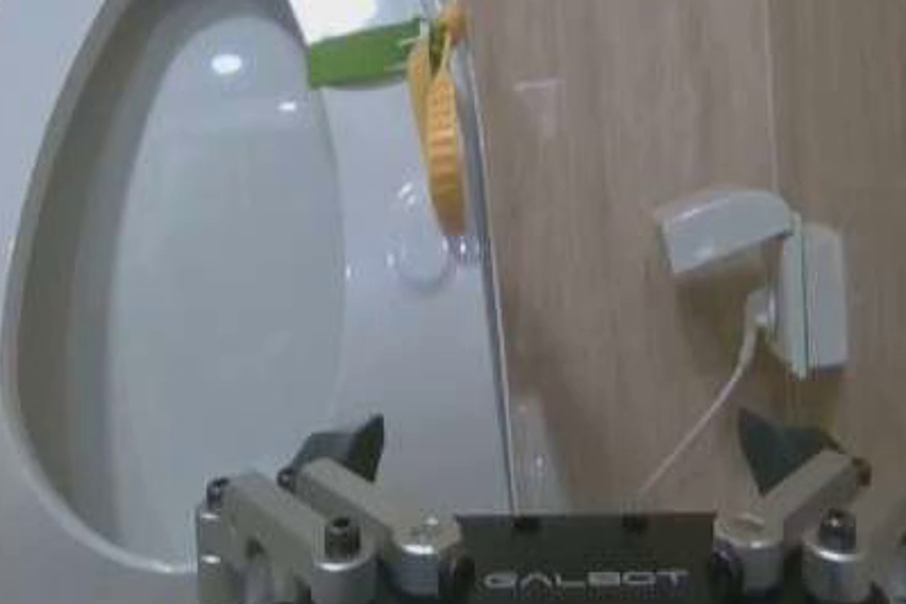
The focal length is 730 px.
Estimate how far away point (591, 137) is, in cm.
72.4
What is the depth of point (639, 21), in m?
0.728
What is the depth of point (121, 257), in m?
0.483
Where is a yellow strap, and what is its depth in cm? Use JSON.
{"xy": [430, 85], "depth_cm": 40.8}
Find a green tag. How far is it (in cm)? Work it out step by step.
Pixel: (359, 57)
Endpoints: (308, 69), (413, 46)
Apparent size = sqrt((413 - 308)**2 + (69 - 46)**2) = 107 px
Physical size ~ 6.7 cm
Distance from the camera = focal length * physical size / apparent size = 730 * 6.7 / 107 = 45.7 cm
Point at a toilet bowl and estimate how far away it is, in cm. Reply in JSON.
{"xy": [153, 257], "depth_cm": 48.6}
